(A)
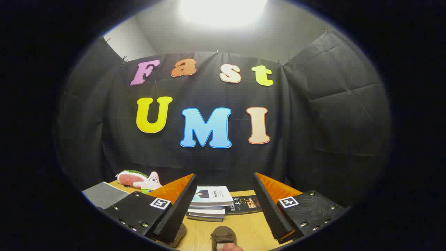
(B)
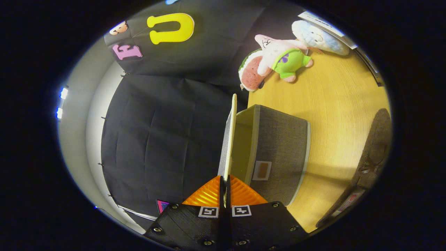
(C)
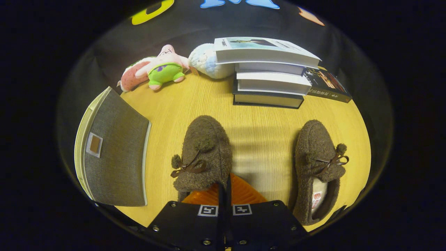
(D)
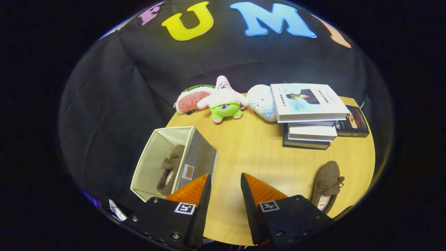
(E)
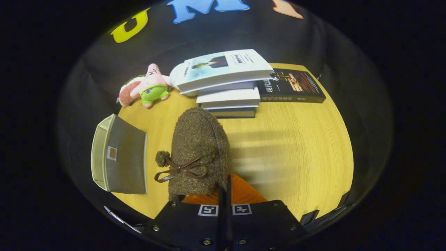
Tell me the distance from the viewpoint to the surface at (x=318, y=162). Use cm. About 23.2 centimeters from the camera.
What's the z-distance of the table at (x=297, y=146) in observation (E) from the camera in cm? The table at (x=297, y=146) in observation (E) sits about 26.8 centimeters away.
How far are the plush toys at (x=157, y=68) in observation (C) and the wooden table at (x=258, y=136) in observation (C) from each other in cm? About 38.7 centimeters, straight-line.
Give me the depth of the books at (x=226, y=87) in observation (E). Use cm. The depth is 28.7 centimeters.
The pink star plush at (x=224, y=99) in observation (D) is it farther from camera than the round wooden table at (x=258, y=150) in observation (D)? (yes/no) Yes
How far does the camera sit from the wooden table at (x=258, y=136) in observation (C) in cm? About 22.2 centimeters.
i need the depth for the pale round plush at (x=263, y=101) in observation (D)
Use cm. Estimated at 39.8 centimeters.
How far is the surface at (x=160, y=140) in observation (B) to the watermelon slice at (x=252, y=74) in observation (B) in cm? 91.4 centimeters
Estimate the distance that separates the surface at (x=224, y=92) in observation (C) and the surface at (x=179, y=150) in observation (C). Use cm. Best guess: 20.8 centimeters.
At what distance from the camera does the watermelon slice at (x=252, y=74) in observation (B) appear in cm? 45.0 centimeters or so.
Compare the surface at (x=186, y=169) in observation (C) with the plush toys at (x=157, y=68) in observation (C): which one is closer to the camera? The surface at (x=186, y=169) in observation (C) is nearer the lens.
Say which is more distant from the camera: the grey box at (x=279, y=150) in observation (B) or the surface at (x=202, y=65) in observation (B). It's the surface at (x=202, y=65) in observation (B).
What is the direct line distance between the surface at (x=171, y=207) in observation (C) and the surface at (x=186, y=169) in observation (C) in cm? Somewhere around 5.9 centimeters.
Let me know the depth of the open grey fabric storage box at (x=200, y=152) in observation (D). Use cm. Estimated at 30.8 centimeters.
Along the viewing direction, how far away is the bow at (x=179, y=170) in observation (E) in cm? Approximately 11.0 centimeters.
